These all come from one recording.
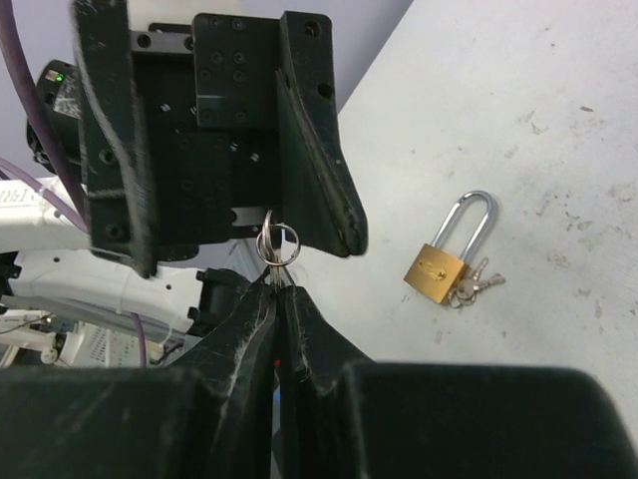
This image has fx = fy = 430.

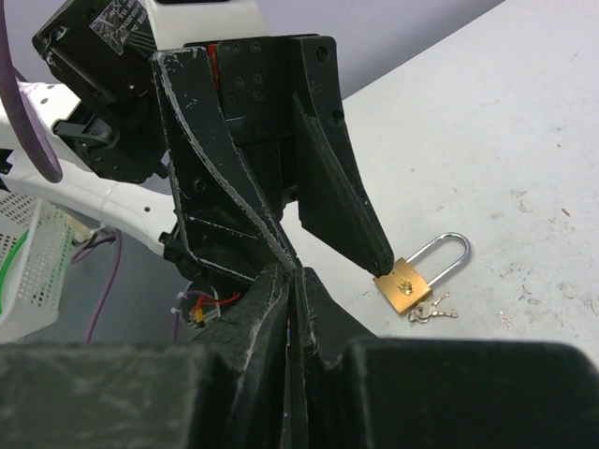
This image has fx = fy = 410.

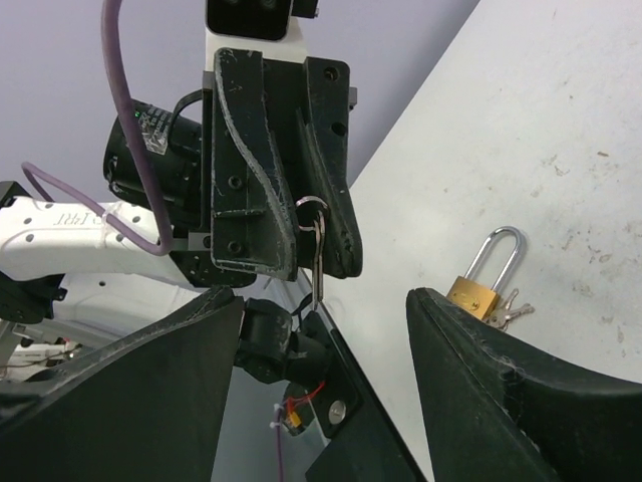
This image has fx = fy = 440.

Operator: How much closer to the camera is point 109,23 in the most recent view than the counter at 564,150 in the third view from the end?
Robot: 20.3 centimeters
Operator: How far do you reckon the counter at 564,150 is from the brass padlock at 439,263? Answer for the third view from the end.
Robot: ~14.7 centimeters
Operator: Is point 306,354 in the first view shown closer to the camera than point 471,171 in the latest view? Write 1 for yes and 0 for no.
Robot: 1
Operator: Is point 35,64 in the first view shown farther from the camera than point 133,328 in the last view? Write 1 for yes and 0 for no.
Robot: 1
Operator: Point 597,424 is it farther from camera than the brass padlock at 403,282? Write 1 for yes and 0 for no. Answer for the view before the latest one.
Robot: 0
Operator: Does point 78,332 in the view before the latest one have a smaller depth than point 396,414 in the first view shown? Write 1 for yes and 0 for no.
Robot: 0
